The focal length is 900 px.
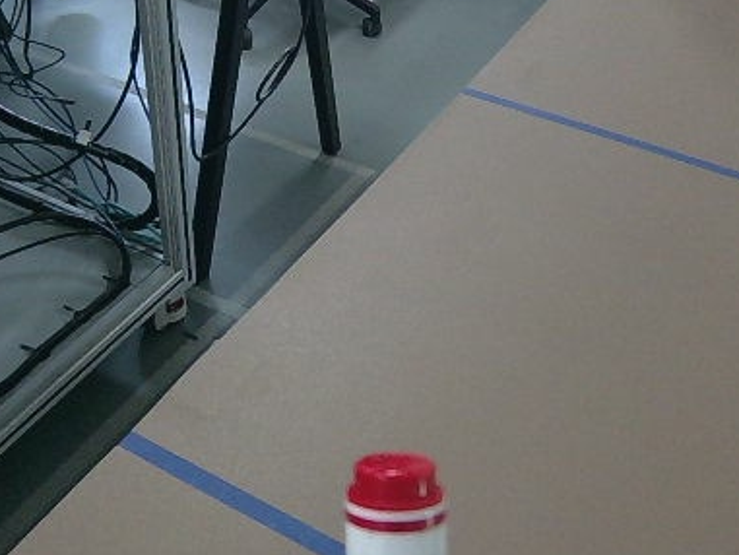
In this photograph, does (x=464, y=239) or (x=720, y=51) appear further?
(x=720, y=51)

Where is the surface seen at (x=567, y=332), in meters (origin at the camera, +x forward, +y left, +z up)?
(0.501, -0.109, -0.031)

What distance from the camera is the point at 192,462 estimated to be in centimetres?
41.7

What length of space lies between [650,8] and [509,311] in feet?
1.442

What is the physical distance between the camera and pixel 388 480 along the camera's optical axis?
137mm

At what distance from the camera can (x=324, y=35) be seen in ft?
6.196

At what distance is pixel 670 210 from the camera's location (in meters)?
0.593

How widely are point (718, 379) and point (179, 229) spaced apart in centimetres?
118.2

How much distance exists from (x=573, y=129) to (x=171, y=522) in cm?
41.6

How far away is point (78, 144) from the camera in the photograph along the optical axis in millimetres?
1436

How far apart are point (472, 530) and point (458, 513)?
0.010m

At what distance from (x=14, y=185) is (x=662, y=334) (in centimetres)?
152.0

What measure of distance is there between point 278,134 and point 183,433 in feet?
5.843

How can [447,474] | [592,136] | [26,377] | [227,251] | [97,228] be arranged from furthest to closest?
1. [227,251]
2. [97,228]
3. [26,377]
4. [592,136]
5. [447,474]

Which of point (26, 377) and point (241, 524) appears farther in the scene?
point (26, 377)

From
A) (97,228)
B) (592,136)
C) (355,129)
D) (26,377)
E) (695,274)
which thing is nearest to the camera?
(695,274)

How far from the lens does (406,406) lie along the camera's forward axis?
45.3cm

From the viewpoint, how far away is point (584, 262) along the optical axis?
21.59 inches

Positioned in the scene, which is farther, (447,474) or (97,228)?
(97,228)

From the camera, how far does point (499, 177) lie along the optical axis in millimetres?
608

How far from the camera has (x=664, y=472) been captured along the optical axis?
17.08 inches

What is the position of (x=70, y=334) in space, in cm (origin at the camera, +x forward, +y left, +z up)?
(146.1, 49.1, -9.4)

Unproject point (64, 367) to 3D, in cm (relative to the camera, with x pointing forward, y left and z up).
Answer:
(140.9, 48.3, -14.3)
